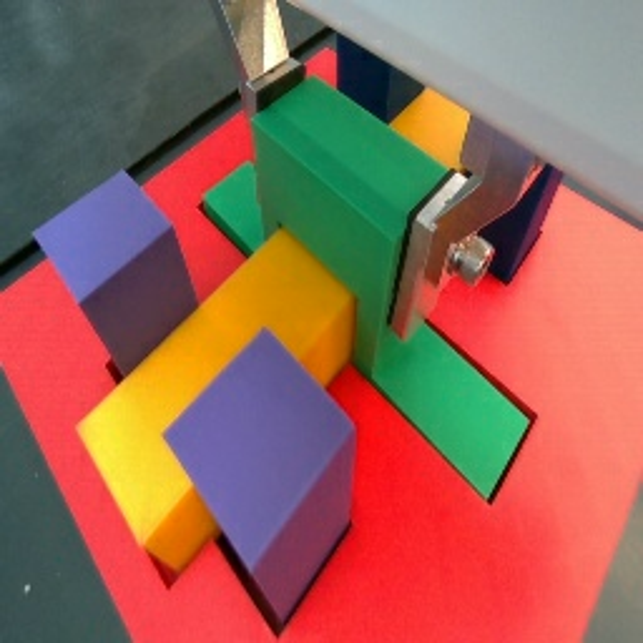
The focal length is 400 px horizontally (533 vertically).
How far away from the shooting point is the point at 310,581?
11.9cm

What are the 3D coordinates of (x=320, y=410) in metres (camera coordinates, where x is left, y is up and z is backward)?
(-0.001, -0.014, -0.086)

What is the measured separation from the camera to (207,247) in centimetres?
18.5

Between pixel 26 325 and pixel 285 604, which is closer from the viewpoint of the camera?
pixel 285 604

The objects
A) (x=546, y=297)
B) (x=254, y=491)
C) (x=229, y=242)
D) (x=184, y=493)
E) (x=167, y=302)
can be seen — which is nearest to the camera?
(x=254, y=491)

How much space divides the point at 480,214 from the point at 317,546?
77 millimetres

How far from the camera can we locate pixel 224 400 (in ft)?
0.287

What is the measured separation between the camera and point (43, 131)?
0.263 m

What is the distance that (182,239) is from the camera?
187 mm

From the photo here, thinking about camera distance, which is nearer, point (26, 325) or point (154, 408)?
point (154, 408)

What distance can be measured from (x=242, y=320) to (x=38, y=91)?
0.238 meters

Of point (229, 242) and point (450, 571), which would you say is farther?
point (229, 242)

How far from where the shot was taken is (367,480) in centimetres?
13.2

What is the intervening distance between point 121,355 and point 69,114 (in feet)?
0.720

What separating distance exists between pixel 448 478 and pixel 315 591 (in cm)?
5.2

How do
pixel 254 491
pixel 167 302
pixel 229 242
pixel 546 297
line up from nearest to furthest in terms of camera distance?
pixel 254 491 → pixel 167 302 → pixel 546 297 → pixel 229 242

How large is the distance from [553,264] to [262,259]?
127mm

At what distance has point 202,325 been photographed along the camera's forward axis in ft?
0.423

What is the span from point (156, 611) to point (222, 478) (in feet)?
0.202

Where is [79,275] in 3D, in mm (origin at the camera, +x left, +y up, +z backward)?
(63, 10, -105)

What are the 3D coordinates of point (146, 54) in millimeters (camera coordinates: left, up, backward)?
(126, 154, -295)

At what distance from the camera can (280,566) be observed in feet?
0.284

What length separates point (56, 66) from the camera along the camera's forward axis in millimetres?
266
